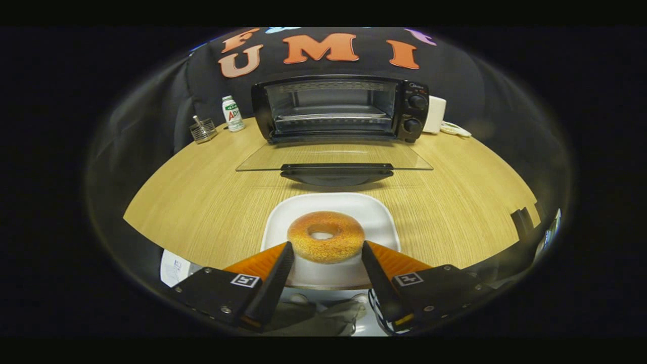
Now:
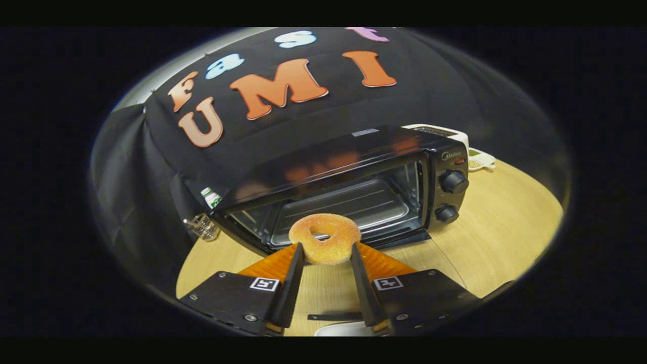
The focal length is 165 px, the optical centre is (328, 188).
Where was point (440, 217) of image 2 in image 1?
[406, 125]
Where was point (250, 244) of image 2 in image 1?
[263, 113]
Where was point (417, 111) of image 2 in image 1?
hidden
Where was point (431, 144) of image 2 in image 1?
[408, 78]
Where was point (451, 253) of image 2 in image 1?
[412, 155]
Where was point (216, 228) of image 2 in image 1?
[215, 131]
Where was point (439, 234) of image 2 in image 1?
[404, 145]
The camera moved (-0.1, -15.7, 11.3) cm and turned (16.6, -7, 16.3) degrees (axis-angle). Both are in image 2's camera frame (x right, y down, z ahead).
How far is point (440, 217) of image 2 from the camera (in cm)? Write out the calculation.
Match in image 1: (406, 125)
Lens distortion: too large to triangulate
Depth by eye ~ 19.9 cm
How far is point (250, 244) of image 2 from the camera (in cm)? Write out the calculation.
Match in image 1: (263, 113)
Lens distortion: too large to triangulate
Depth by eye ~ 24.2 cm
